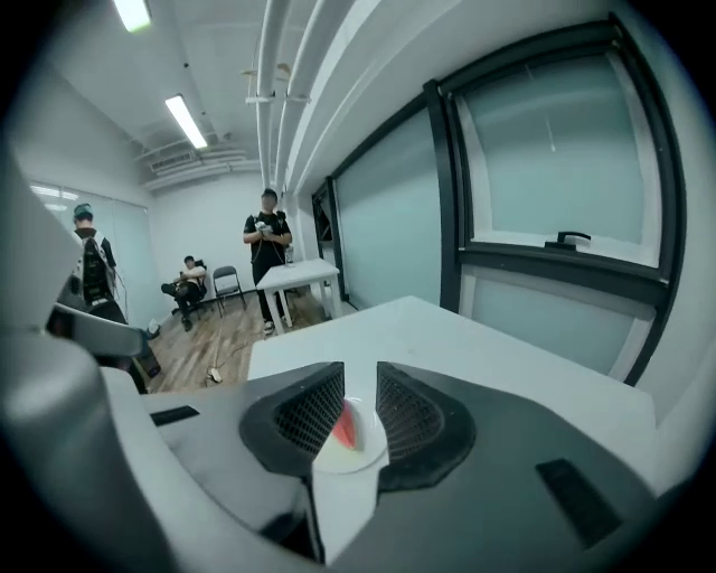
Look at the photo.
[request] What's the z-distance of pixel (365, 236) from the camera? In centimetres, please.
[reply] 160.2
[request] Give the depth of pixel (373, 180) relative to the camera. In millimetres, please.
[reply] 1271
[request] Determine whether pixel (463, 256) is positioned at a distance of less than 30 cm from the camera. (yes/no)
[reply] No
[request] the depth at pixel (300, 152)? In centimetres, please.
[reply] 151.9
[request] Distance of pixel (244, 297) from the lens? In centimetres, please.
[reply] 315.9
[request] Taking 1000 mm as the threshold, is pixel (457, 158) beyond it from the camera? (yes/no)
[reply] No
